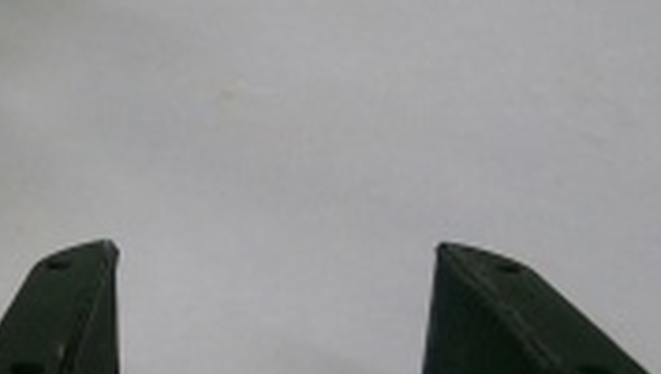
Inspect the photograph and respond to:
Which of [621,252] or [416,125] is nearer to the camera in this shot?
[621,252]

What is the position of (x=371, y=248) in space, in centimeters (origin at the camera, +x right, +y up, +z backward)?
(0.8, -1.4, -17.8)

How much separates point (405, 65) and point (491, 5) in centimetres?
4.9

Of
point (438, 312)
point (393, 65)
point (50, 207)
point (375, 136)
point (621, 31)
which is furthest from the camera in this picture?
point (621, 31)

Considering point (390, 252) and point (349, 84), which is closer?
point (390, 252)

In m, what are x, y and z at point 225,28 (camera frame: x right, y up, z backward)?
(-0.032, 0.047, -0.245)

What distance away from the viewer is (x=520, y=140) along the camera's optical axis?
21.7cm

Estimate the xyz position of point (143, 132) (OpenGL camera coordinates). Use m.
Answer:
(-0.047, 0.013, -0.200)

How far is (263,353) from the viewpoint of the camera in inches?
5.98

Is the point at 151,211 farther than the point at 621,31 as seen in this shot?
No

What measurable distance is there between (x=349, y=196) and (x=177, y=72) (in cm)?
6.5

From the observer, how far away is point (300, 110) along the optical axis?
216 millimetres

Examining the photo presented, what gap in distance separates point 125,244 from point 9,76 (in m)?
0.07

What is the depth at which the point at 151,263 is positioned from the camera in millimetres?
166

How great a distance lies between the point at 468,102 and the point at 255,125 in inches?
2.30

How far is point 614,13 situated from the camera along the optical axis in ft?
0.91

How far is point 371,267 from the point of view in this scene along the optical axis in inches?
6.85

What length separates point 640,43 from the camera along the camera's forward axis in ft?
0.86

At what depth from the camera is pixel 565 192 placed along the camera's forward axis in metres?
0.20

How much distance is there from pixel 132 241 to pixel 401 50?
4.29 inches

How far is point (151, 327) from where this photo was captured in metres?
0.15

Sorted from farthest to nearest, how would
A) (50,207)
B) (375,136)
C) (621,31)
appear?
(621,31) → (375,136) → (50,207)
